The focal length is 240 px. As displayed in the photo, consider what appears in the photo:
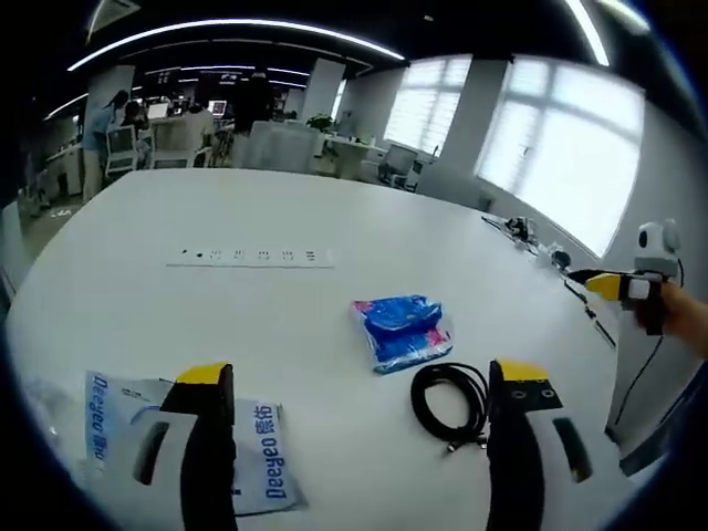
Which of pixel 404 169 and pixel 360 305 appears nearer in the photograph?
pixel 360 305

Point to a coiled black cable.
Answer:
(450, 401)

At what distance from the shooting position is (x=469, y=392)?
0.778 ft

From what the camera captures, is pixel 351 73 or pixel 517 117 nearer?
pixel 517 117

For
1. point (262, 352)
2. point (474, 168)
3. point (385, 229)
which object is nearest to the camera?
point (262, 352)

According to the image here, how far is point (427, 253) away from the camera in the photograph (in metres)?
0.555

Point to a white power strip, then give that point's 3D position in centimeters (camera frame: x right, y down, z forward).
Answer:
(252, 257), at (-17.9, -1.0, 35.5)

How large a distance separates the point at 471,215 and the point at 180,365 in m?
1.301

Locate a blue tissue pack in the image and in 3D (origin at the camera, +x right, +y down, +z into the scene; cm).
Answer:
(401, 330), at (5.1, 8.6, 28.9)

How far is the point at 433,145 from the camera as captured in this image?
2969 mm

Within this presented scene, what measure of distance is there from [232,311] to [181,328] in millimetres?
72

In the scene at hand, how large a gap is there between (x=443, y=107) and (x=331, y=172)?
2.378m

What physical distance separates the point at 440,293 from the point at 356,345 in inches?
8.68

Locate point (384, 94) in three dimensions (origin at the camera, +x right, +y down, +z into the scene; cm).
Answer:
(47.9, -355.5, 396.9)

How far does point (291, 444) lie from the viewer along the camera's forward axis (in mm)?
154

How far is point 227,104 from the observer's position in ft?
7.107

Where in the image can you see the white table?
(277, 321)

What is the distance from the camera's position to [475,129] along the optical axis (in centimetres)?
223.7

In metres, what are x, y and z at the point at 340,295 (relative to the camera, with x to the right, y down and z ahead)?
(-0.032, 0.048, 0.343)

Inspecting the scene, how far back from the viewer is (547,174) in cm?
157.7

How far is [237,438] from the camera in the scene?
13.4cm
